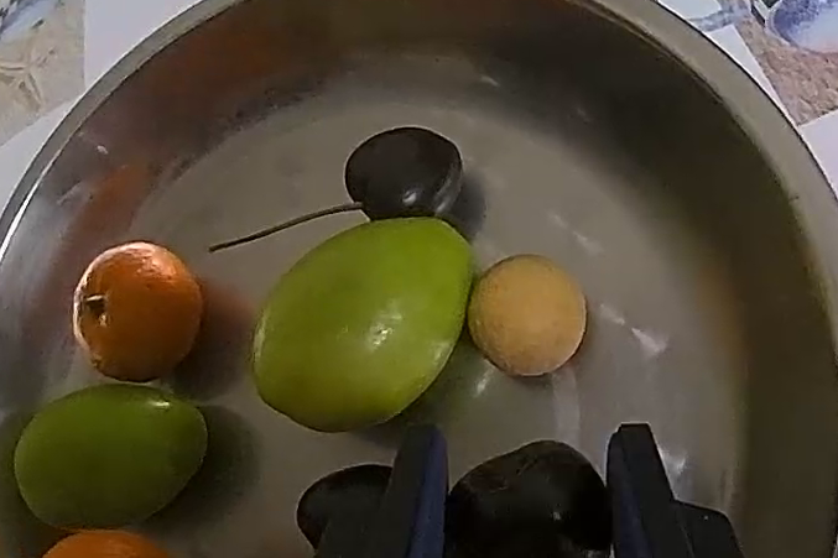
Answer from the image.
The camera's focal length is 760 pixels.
will need to grip the green mango seen at <359, 327>, how wide is it
Report lengths in centimeters. 4
What distance is the steel bowl seen at <620, 154> from the camera at? Report lengths in centimeters. 18
Let me check the distance from the steel bowl seen at <620, 154> to the green mango seen at <359, 327>. Report lengths in centimeters. 7
